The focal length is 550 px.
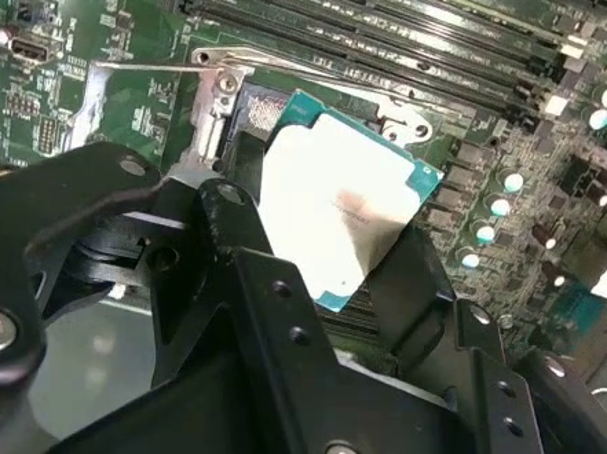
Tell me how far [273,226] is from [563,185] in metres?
0.160

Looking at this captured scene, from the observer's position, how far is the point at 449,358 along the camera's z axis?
108 mm

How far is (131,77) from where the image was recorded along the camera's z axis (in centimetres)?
21.9

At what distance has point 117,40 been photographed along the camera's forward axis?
212 millimetres

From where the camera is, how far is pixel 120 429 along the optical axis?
0.061 meters

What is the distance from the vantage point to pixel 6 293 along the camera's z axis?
65 millimetres

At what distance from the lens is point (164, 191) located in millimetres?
112

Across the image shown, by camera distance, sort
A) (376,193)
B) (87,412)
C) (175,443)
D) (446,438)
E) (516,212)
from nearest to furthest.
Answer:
1. (175,443)
2. (446,438)
3. (376,193)
4. (87,412)
5. (516,212)

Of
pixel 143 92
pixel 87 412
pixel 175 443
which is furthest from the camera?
pixel 143 92

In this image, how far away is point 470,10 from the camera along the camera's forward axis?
0.210 meters

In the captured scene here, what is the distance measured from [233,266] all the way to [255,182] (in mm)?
44

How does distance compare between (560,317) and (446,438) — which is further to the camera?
(560,317)

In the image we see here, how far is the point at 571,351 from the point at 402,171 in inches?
7.14

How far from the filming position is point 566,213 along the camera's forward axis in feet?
0.833

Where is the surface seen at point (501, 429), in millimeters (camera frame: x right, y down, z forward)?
(31, 31, 84)

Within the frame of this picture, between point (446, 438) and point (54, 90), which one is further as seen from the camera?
point (54, 90)

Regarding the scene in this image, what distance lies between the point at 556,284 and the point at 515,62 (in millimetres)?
105

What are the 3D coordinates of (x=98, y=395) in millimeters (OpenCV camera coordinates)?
(-80, 66, 210)

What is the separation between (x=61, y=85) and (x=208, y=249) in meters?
0.158

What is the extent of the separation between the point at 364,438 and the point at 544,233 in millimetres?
211

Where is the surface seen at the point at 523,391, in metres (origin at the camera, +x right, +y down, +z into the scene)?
(0.039, 0.029, 0.097)

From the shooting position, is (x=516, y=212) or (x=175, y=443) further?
(x=516, y=212)

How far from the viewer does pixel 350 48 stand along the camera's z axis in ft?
0.703
